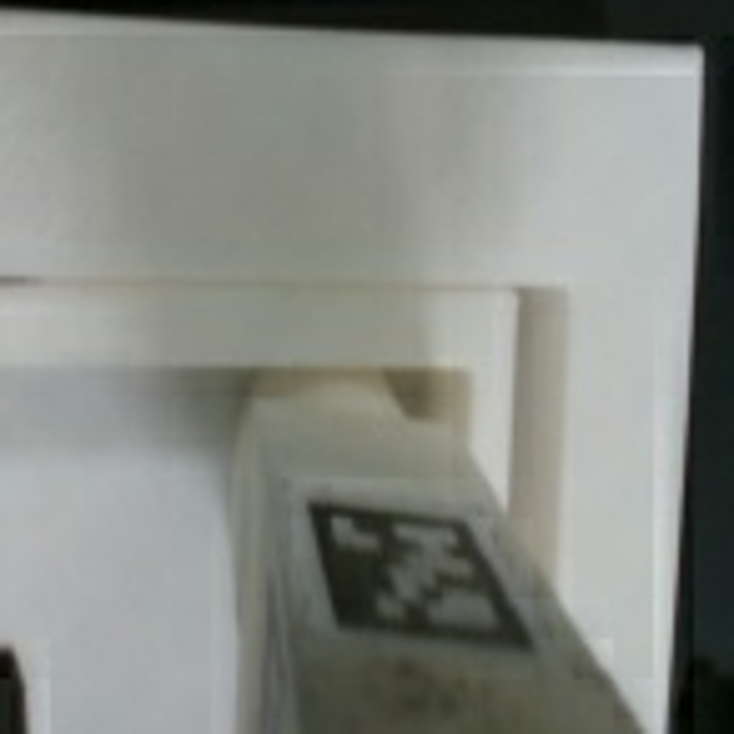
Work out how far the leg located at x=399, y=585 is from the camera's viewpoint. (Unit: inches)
approx. 3.1 in
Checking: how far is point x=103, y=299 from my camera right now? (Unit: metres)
approx. 0.108 m
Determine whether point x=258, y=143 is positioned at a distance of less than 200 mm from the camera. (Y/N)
Y
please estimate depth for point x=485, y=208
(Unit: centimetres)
approx. 11.9 cm
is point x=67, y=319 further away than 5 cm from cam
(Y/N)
Y
